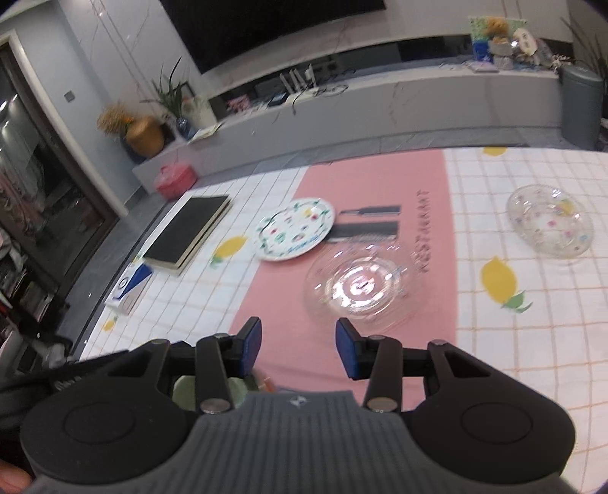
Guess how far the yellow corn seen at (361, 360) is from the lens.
Yellow corn not visible.

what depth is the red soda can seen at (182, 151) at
No red soda can visible.

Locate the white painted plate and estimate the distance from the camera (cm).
(293, 233), 47 centimeters

